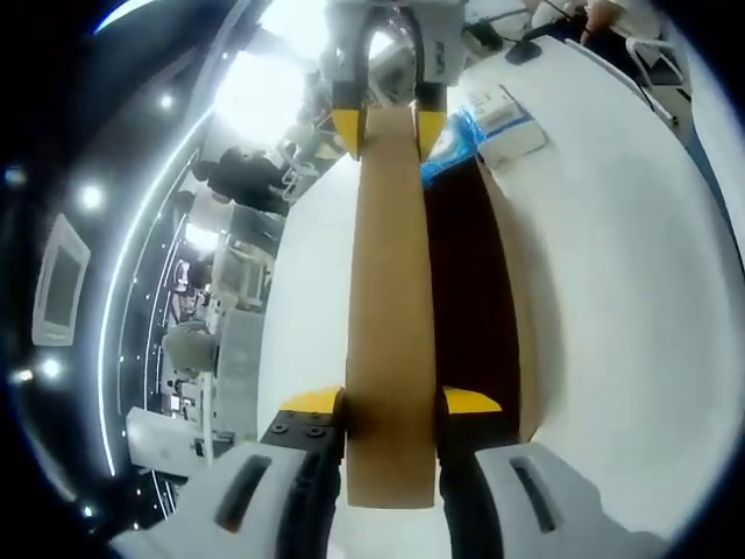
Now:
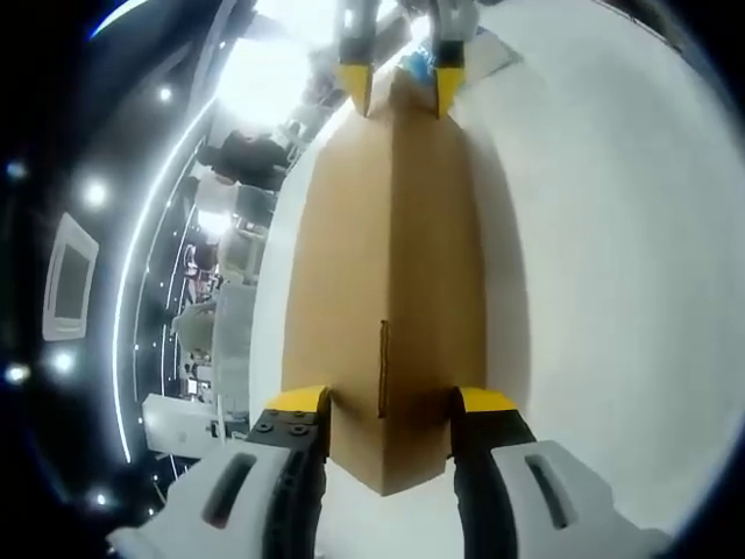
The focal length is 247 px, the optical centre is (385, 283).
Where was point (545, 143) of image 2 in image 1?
[570, 230]
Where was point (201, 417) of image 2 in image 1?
[186, 434]
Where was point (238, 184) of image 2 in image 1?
[232, 203]
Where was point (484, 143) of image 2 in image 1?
[523, 222]
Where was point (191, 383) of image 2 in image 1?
[174, 400]
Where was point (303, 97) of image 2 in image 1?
[299, 116]
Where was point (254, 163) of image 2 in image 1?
[249, 182]
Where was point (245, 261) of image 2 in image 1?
[238, 282]
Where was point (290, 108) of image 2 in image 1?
[285, 126]
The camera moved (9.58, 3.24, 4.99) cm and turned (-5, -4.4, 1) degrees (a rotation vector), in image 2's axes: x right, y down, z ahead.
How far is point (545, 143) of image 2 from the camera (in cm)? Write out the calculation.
In image 1: (570, 230)
Lens distortion: too large to triangulate
Depth ≈ 14.7 cm
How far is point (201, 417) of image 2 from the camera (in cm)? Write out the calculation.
In image 1: (186, 434)
Lens distortion: too large to triangulate
Depth ≈ 293.4 cm
